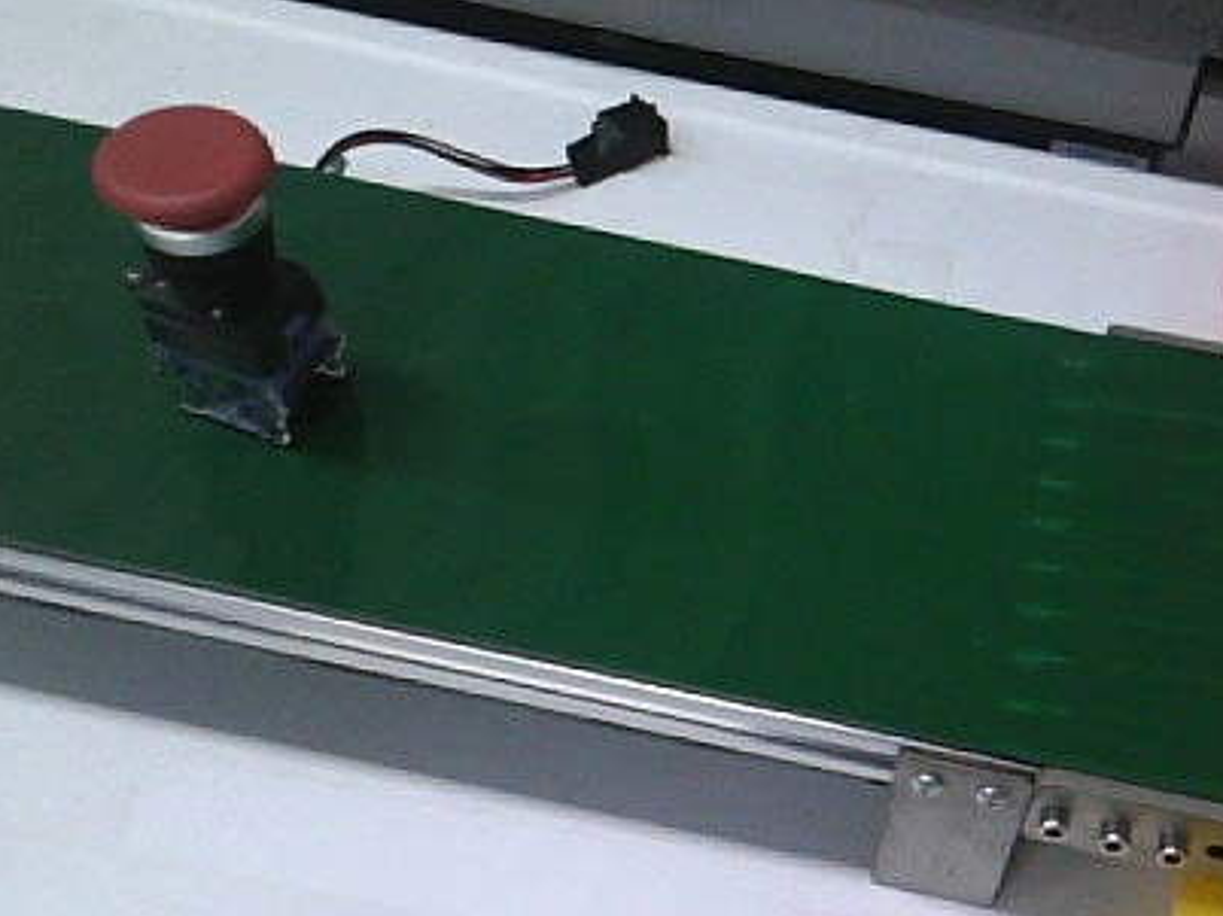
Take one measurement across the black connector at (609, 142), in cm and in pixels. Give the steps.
Real size ≈ 4.0 cm
Edges: (570, 160), (665, 119)
Size in the image = √((665 - 570)² + (160 - 119)²) = 103 px
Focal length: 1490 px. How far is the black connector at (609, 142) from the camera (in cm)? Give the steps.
Distance = focal length × real size / size in the image = 1490 × 4.0 / 103 = 57.9 cm
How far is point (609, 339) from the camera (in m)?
0.416
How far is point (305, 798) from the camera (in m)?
0.409
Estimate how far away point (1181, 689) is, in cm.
36.6
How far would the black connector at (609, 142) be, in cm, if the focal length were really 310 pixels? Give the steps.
Distance = focal length × real size / size in the image = 310 × 4.0 / 103 = 12.0 cm
